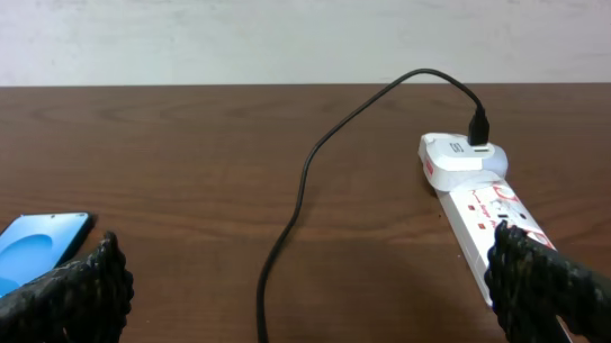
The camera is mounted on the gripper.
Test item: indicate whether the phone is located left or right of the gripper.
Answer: Left.
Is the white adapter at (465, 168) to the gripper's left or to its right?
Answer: Right.
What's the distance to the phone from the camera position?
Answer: 32 cm.
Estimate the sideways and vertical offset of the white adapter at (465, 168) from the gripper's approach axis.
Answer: 14 cm right and 8 cm down.
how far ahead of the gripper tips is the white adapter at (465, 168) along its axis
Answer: 21 cm.
